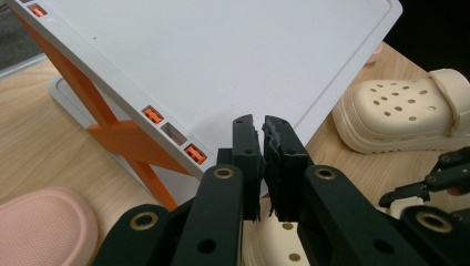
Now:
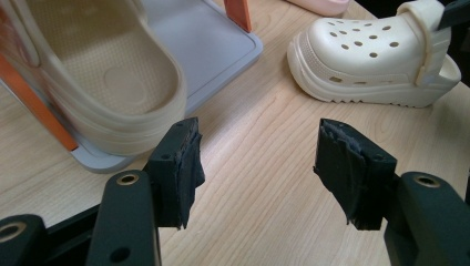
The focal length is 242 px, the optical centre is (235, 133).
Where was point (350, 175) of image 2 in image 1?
on the gripper
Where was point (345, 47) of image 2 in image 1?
[387, 114]
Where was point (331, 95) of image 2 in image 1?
[373, 149]
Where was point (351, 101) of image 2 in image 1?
[391, 151]
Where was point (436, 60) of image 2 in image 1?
out of view
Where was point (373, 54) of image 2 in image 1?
[412, 118]
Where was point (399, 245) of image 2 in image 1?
on the gripper
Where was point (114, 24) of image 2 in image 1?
hidden
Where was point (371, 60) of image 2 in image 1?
[410, 123]
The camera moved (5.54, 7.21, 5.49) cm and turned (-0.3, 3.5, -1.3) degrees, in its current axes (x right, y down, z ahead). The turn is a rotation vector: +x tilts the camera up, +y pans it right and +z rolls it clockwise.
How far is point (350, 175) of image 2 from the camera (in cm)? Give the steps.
Match in image 1: it moves with the camera, so can't triangulate
Depth by eye ≈ 8.0 cm
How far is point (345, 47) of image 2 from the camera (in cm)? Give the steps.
Match in image 1: (387, 114)
Lens distortion: small
Without the rotation = (387, 114) rotated by (0.3, -3.5, 1.3) degrees = (368, 117)
Parallax in y = 117 - 47 = 70 px
Pixels from centre = 117 - 133 = -16 px
Depth = (focal length × move down - pixels from centre × move ahead) / parallax = (242 × 7.21 - (-16) × 5.49) / 70 = (1744.82 - (-87.84)) / 70 = 1832.66 / 70 = 26.2 cm
